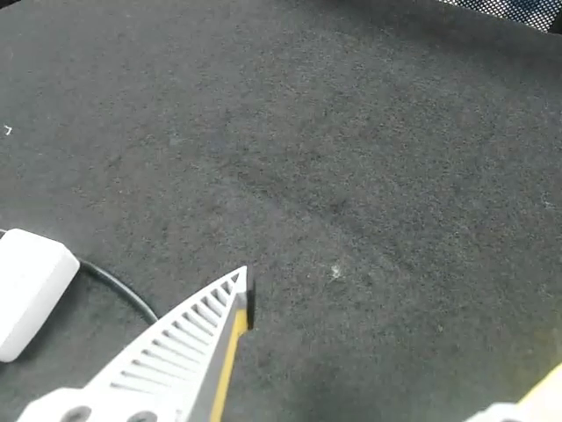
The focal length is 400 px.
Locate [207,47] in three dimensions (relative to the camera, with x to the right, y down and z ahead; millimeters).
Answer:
(-47, -117, 292)

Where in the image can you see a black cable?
(118, 286)

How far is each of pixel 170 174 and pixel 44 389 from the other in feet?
0.379

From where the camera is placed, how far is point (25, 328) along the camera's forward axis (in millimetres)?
161

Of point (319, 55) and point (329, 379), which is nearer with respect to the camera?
point (329, 379)

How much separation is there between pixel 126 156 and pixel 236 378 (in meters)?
0.139

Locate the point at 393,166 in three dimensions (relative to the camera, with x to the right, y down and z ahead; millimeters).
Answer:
(69, -23, 225)

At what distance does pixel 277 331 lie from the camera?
0.170m

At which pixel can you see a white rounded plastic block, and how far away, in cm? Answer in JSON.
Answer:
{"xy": [26, 294], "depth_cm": 16.1}

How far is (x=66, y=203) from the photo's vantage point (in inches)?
8.29

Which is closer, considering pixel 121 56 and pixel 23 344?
pixel 23 344

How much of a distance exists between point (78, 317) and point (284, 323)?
0.090 metres

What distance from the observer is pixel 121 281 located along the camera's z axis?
183 mm

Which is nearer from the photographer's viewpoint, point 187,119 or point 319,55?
point 187,119

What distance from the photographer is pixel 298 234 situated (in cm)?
19.9

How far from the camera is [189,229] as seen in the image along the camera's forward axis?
0.659 feet

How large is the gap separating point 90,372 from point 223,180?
110 mm

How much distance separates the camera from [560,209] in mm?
208

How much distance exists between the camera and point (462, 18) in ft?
1.037
